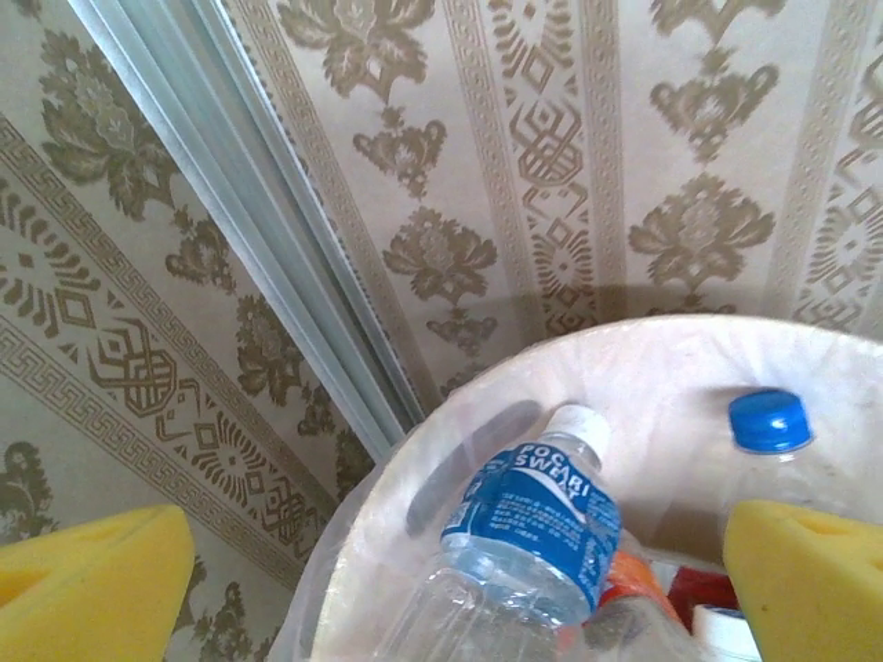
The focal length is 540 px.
1. Give me the position of the blue label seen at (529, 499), taking the gripper's closed fingertip point as the reference, in metres along the camera axes (x right, y down, z forward).
0.030, 0.030, 0.113
